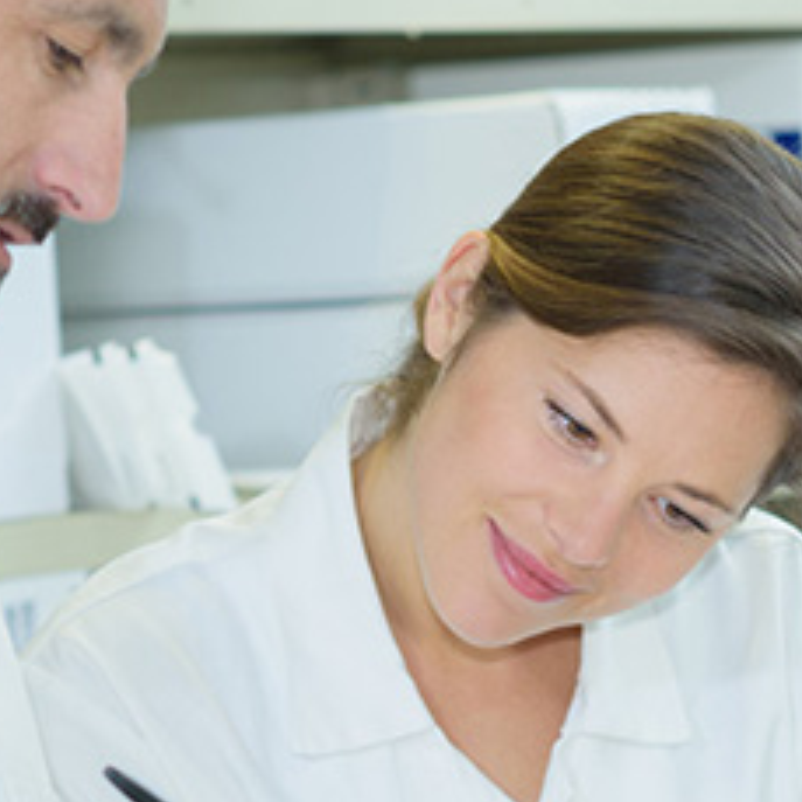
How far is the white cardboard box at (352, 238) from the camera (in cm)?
235.4
